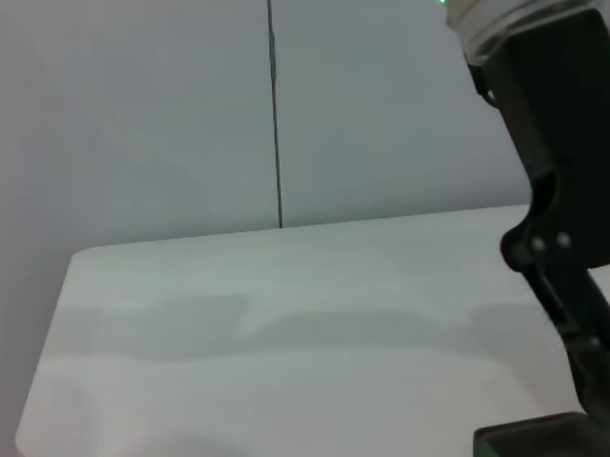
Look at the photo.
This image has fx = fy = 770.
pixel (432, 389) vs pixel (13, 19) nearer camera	pixel (432, 389)
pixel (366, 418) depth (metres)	0.475
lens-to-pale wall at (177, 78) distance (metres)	0.767
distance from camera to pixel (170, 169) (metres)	0.795
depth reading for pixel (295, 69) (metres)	0.791
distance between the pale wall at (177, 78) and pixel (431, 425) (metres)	0.452
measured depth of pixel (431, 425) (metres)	0.467
